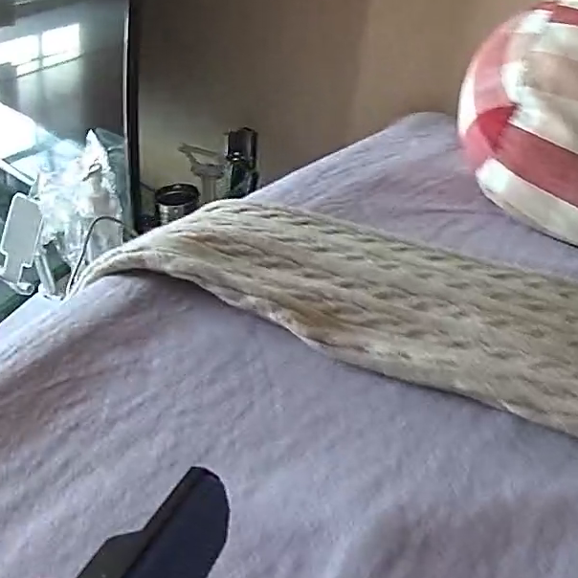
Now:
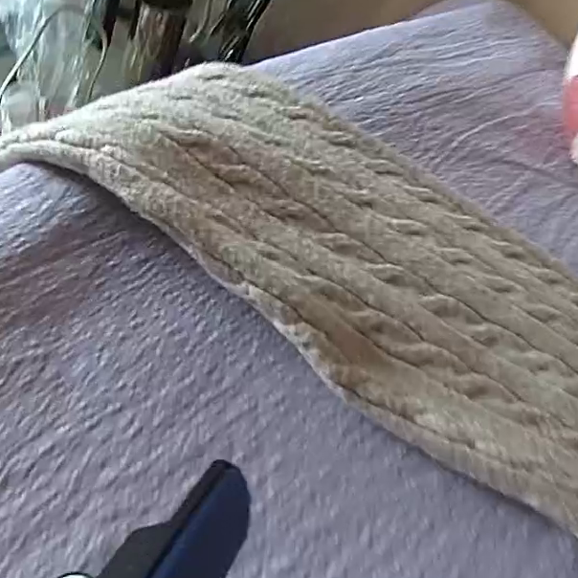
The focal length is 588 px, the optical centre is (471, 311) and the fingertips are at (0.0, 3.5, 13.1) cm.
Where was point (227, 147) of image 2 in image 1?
[226, 237]
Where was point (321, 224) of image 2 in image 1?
[292, 265]
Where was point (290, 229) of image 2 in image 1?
[273, 271]
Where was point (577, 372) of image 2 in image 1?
[492, 312]
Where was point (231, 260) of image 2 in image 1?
[237, 286]
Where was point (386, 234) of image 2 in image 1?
[337, 262]
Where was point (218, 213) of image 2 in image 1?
[226, 268]
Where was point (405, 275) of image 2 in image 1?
[354, 281]
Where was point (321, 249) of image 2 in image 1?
[294, 277]
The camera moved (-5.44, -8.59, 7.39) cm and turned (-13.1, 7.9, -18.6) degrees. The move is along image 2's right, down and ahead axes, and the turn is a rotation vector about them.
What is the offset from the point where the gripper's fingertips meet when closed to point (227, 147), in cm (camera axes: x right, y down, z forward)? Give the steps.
Same point in image 1: (226, 237)
Lens distortion: significant, but it mostly cancels in the depth
With the camera's turn undone = (226, 237) rotated by (13.1, -7.9, 18.6) degrees = (169, -17)
Disparity in y = -17 - 147 = -164 px
Pixels from centre = -17 - 311 = -328 px
Depth = (focal length × move down - pixels from centre × move ahead) / disparity = (588 × (-8.59) - (-328) × 7.39) / (-164) = (-5050.92 - (-2423.92)) / (-164) = -2627 / (-164) = 16.0 cm
Right of the camera ≈ -7.3 cm
Down from the camera ≈ -4.9 cm
From the fingertips = (right, down, depth) - fingertips = (-7.3, -4.9, 16.0) - (0.0, 3.5, 13.1) = (-7.3, -8.4, 2.9) cm
Between the fingers? no
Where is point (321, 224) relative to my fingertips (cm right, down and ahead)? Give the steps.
Same point in image 1: (292, 265)
Lens distortion: small
With the camera's turn undone = (292, 265) rotated by (13.1, -7.9, 18.6) degrees = (237, 44)
Disparity in y = 44 - 224 = -180 px
Pixels from centre = 44 - 311 = -267 px
Depth = (focal length × move down - pixels from centre × move ahead) / disparity = (588 × (-8.59) - (-267) × 7.39) / (-180) = (-5050.92 - (-1973.13)) / (-180) = -3077.79 / (-180) = 17.1 cm
Right of the camera ≈ -4.5 cm
Down from the camera ≈ -2.6 cm
From the fingertips = (right, down, depth) - fingertips = (-4.5, -2.6, 17.1) - (0.0, 3.5, 13.1) = (-4.5, -6.1, 4.0) cm
Between the fingers? no
